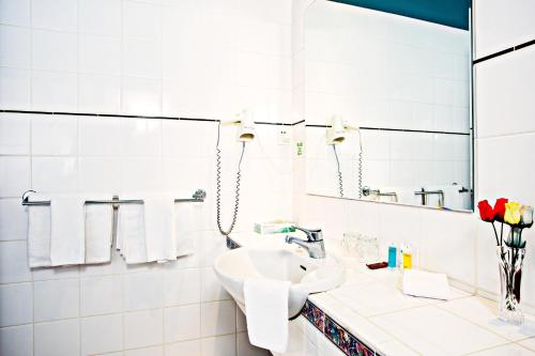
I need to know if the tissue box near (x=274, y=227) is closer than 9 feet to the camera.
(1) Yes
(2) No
(1) Yes
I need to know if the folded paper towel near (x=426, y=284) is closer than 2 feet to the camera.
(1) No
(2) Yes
(1) No
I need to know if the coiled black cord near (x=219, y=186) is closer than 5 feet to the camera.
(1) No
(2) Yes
(1) No
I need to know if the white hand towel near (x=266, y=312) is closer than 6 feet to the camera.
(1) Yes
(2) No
(1) Yes
